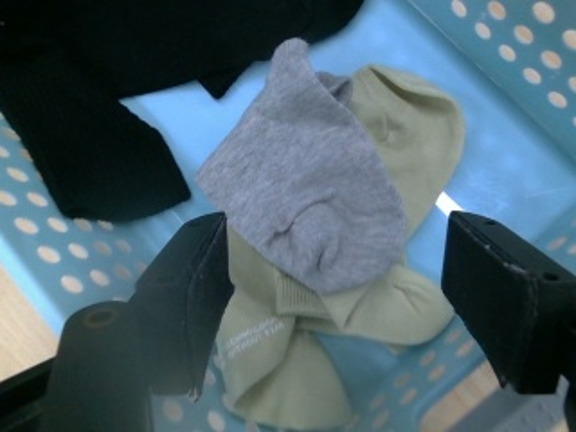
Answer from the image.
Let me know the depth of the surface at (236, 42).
20.6 cm

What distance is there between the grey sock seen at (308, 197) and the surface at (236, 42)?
9.3 cm

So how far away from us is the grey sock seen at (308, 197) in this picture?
18.4 cm

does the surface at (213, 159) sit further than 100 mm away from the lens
yes

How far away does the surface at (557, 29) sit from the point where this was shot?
14.1 cm

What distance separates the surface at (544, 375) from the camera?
7.0 cm

